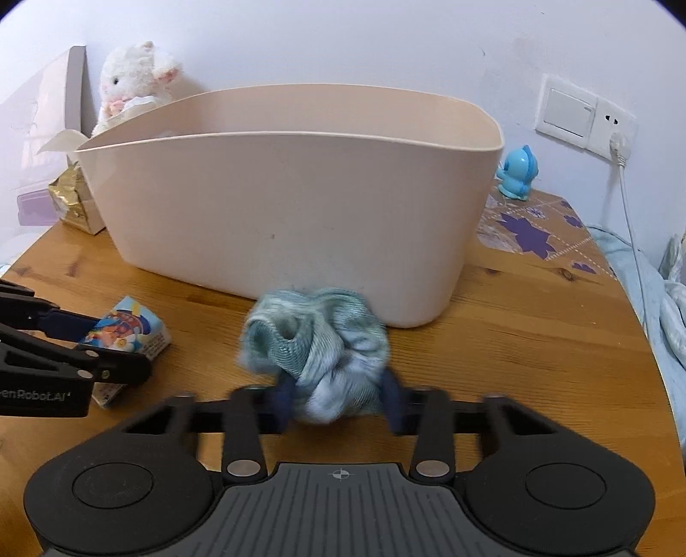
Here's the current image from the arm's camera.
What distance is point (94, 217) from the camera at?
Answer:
Around 28.2 centimeters.
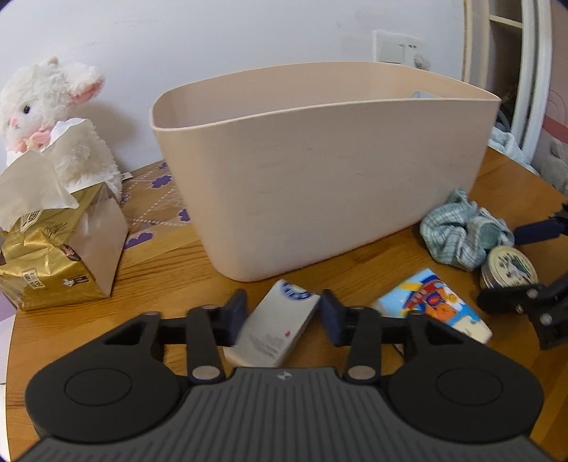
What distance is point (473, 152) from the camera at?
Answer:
Around 17.7 centimeters.
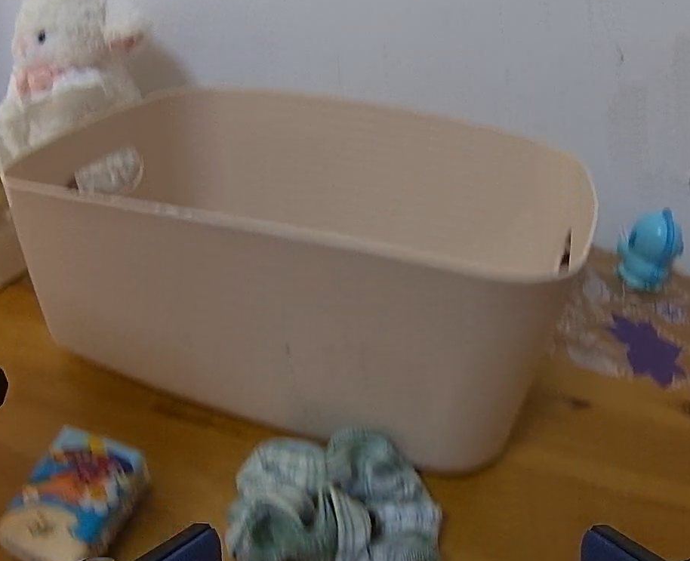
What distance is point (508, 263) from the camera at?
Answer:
Around 37.2 centimeters.
